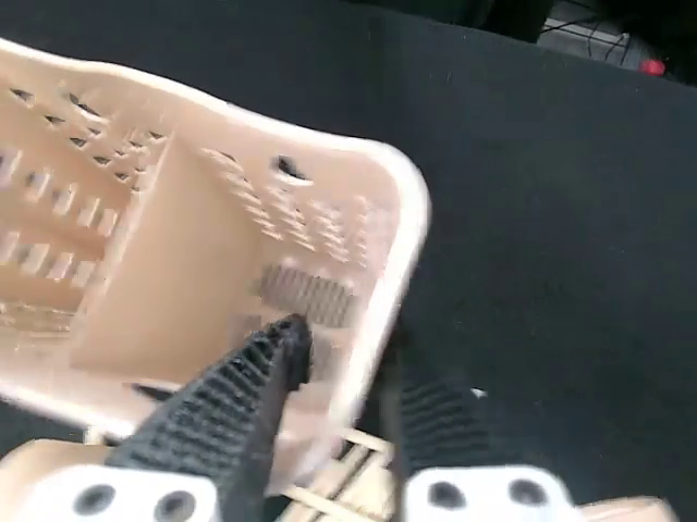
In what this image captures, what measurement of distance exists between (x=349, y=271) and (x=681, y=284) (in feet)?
0.554

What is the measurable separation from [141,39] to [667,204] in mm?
319

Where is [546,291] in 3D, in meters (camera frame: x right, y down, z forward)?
(0.105, 0.020, 0.254)

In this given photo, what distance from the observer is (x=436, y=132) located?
0.922 ft

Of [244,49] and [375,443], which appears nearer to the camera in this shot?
[375,443]

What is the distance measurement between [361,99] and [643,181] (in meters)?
0.161

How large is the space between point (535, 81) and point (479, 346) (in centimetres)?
15.7

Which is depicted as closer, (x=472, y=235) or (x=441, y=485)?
(x=441, y=485)

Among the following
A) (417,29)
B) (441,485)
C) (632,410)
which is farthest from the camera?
(417,29)

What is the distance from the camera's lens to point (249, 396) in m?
0.099

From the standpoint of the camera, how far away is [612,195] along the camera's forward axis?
0.266 meters

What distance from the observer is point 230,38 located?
1.003ft

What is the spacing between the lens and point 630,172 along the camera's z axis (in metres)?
0.269

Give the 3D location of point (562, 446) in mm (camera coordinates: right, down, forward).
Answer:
(104, 91, 235)

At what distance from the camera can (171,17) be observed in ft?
1.026

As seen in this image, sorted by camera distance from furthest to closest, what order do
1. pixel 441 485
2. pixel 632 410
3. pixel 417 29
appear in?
1. pixel 417 29
2. pixel 632 410
3. pixel 441 485

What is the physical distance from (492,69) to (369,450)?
22.2cm

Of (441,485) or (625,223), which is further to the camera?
(625,223)

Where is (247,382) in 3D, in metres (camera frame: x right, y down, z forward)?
(-0.020, 0.027, 0.102)

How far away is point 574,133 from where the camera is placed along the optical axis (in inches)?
10.90

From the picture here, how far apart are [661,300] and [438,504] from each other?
22.8 centimetres

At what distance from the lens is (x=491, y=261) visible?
26.0 centimetres

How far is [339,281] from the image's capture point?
25.3 centimetres
